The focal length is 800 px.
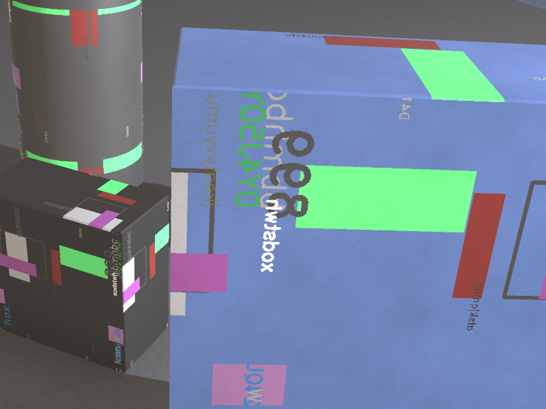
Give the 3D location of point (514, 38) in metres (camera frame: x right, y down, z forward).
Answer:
(0.326, -0.224, 1.078)

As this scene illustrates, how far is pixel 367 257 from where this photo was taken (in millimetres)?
272

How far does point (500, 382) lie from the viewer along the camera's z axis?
303 mm

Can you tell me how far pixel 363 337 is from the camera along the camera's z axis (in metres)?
0.29

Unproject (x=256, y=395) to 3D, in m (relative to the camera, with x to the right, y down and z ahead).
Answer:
(-0.006, 0.072, 0.299)

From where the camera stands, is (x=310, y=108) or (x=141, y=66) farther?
(x=141, y=66)

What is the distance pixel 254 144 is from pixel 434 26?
91.5 cm

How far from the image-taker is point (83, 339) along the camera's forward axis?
43.5 centimetres

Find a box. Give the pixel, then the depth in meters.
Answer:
(82, 262), 0.410 meters

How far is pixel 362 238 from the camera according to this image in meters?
0.27

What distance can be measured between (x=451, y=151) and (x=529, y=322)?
0.08 meters

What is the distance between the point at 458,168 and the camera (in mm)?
258

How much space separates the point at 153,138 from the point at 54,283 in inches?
11.89

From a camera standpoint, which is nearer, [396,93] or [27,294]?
[396,93]

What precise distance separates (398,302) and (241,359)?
6.1cm

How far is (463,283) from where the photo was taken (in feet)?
0.92

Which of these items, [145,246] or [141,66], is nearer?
[145,246]

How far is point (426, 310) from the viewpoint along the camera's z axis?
285mm
